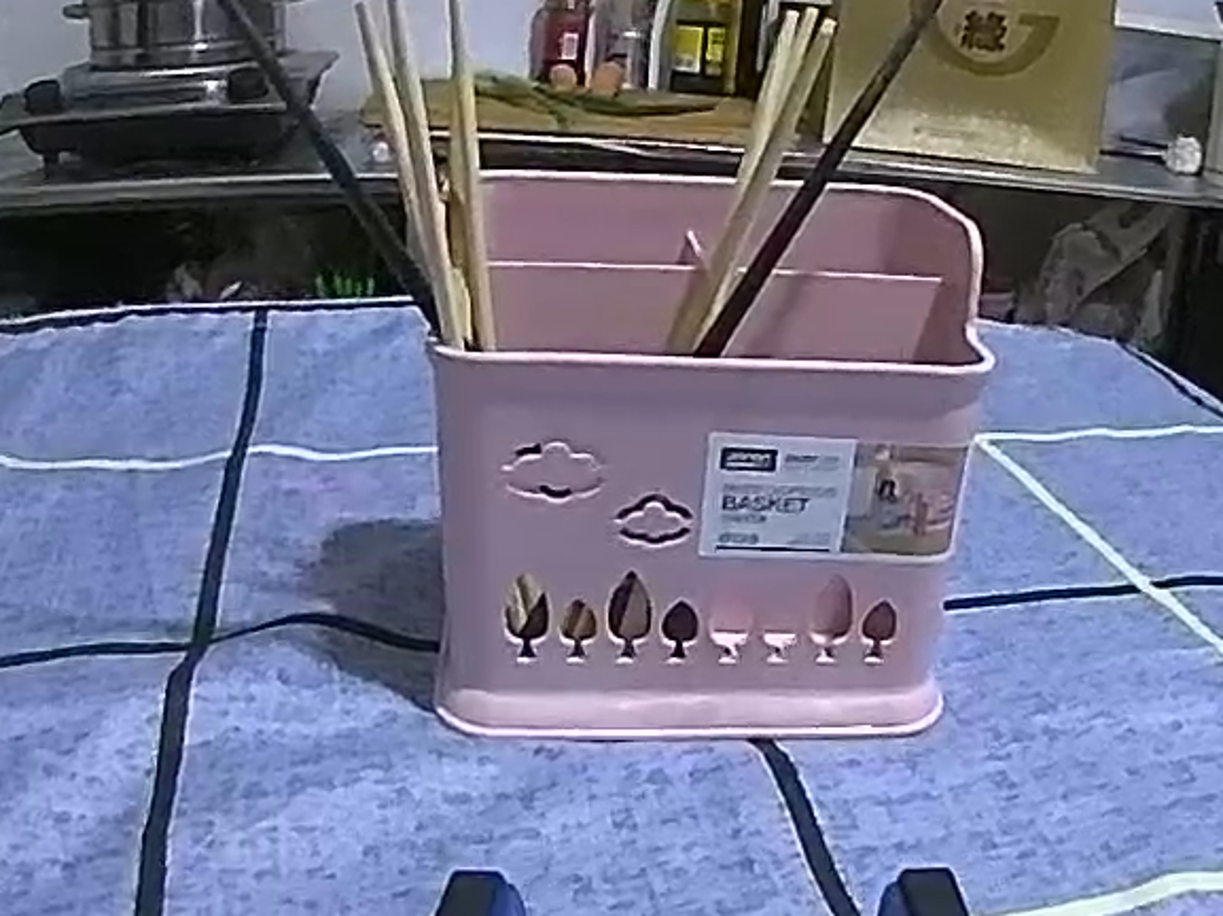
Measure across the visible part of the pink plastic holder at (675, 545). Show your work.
Actual span ≈ 13.8 cm
Edge pixels: (439, 454), (969, 454)
Span in pixels = 969 − 439 = 530 px
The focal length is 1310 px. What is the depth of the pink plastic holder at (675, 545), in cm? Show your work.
Distance = focal length × actual span / span in pixels = 1310 × 13.8 / 530 = 34.1 cm
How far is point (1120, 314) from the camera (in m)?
1.659
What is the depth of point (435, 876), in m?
0.302
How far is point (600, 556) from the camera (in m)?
0.342
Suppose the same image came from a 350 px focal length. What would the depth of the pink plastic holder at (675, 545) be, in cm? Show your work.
Distance = focal length × actual span / span in pixels = 350 × 13.8 / 530 = 9.1 cm
